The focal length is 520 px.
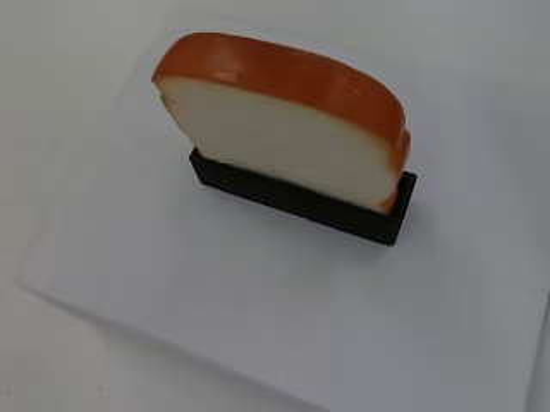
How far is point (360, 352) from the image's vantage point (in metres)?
0.271

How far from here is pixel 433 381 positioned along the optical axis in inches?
10.30

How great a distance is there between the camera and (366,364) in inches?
10.56

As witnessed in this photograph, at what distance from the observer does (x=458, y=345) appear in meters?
0.268

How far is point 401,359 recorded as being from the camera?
0.268m

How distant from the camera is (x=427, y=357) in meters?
0.267

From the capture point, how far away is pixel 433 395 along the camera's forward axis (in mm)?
259
